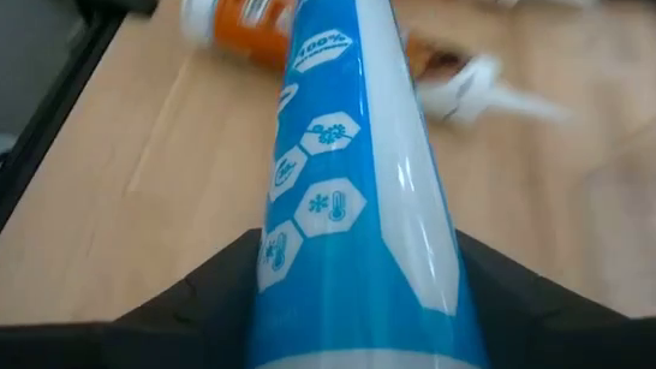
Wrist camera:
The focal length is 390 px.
Tell me the distance between the spot at pixel <452, 135> and the spot at pixel <53, 7>.
A. 567 mm B. 324 mm
B
From this vantage point, how far off is the spot at pixel <53, 7>?
A. 600 mm B. 68 mm C. 290 mm D. 140 mm
C
which of the spot at pixel <310, 343> and the spot at pixel <606, 245> does the camera see from farther away
A. the spot at pixel <606, 245> B. the spot at pixel <310, 343>
A
The spot at pixel <586, 180> and the spot at pixel <434, 21>: which is further from the camera?
A. the spot at pixel <434, 21> B. the spot at pixel <586, 180>
A
Tell me the distance from the viewpoint to the spot at pixel <452, 135>.
A. 295 mm B. 632 mm C. 431 mm
A
Is the spot at pixel <64, 99> less than 200 mm away from where the picture was taken?
A. Yes B. No
B
